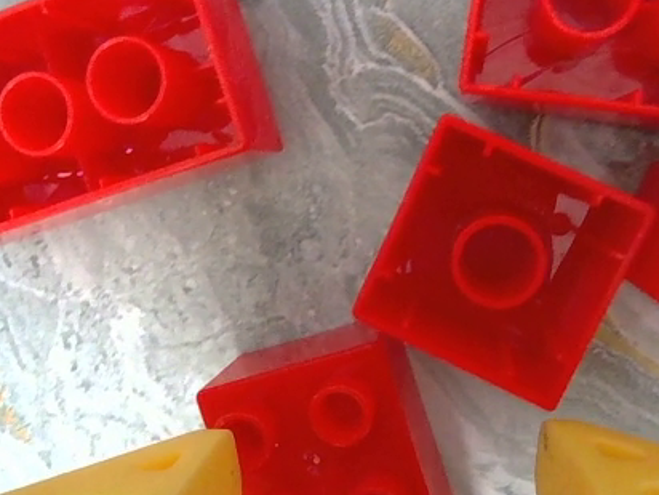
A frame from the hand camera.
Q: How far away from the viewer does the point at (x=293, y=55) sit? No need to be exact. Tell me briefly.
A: 11 centimetres.
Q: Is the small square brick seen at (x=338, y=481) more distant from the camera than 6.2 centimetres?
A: Yes.
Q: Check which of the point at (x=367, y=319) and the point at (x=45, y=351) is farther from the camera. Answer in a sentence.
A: The point at (x=45, y=351), it's more distant.
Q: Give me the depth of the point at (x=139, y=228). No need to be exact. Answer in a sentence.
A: It's 12 centimetres away.
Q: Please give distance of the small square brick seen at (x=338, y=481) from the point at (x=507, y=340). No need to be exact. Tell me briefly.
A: approx 4 centimetres
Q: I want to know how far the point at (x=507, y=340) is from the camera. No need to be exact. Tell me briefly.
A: Around 9 centimetres.
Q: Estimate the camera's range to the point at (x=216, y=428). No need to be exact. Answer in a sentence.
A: The point at (x=216, y=428) sits about 10 centimetres away.
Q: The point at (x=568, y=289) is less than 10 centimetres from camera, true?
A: Yes.
